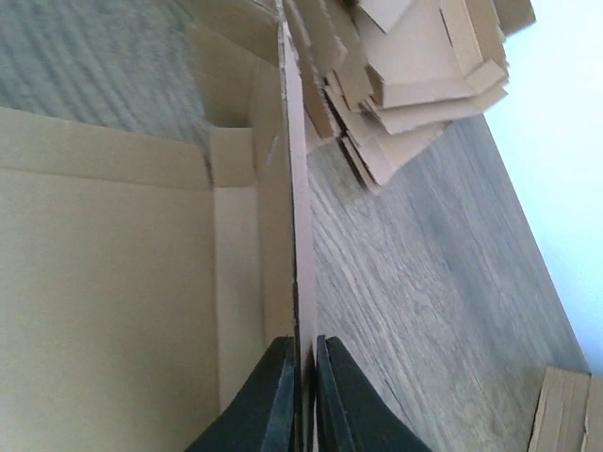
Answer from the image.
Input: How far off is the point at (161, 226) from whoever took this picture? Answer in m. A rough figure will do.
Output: Close to 0.21 meters.
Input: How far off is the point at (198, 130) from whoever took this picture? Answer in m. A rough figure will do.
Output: Close to 0.24 meters.
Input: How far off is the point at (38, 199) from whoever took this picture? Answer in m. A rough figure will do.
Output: Close to 0.18 meters.
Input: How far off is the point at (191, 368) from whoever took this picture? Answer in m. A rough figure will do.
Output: Close to 0.21 meters.
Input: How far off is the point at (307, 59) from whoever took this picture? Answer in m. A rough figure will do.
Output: Close to 0.24 meters.
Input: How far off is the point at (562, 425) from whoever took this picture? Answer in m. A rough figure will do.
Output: Close to 0.45 meters.
